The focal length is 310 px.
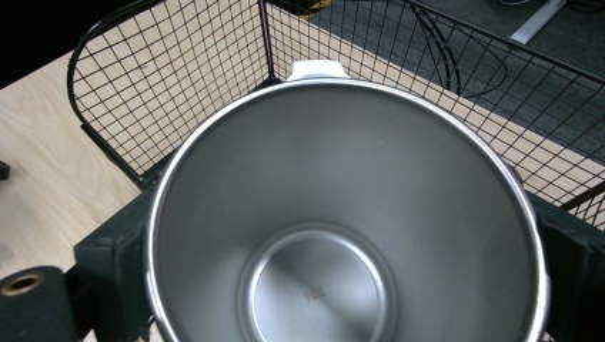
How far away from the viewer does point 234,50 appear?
43.4cm

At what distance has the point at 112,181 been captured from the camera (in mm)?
328

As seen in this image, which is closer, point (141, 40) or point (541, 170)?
point (541, 170)

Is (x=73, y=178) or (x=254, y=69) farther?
(x=254, y=69)

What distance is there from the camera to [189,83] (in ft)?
1.319

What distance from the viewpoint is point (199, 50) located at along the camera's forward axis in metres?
0.436

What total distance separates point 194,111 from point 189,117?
1.0cm

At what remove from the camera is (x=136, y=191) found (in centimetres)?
32.2

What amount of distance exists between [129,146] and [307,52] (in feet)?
0.846

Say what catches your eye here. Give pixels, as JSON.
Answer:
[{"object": "steel cup", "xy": [343, 235]}]

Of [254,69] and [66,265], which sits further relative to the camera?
[254,69]

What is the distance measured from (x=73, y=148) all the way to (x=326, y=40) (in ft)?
1.148

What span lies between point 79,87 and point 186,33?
163 mm

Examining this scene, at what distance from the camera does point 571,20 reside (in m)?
1.405

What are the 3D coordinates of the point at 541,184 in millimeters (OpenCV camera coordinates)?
(249, 13, 318)

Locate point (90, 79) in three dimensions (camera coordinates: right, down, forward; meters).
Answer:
(-0.280, -0.124, 0.408)

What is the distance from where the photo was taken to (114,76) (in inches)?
16.12

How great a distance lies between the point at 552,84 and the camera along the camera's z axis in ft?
3.959
